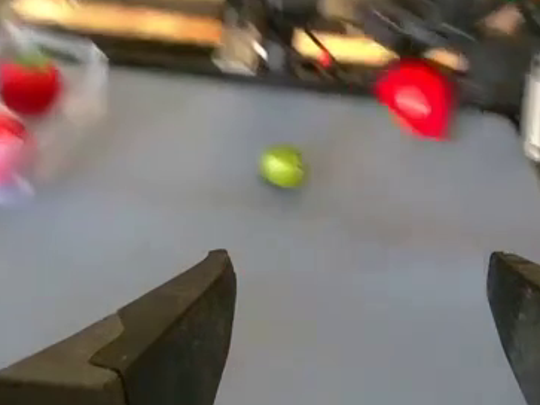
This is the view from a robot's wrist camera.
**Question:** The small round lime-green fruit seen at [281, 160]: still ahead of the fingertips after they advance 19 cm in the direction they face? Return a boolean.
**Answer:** True

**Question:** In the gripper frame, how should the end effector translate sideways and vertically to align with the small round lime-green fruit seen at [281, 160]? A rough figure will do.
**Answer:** Left by 5 cm, then down by 10 cm.

